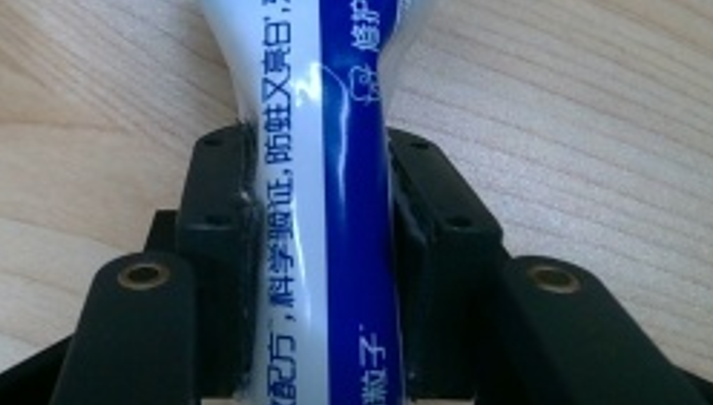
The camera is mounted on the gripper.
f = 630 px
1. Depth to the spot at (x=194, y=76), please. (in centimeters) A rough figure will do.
13 cm
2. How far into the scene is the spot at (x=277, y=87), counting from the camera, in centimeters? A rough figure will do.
8 cm
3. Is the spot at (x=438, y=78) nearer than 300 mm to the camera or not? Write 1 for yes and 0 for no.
1
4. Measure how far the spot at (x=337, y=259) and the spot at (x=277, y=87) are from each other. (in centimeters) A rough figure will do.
2 cm
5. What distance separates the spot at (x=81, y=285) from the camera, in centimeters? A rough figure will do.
11 cm
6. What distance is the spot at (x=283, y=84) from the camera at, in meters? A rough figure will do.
0.08 m
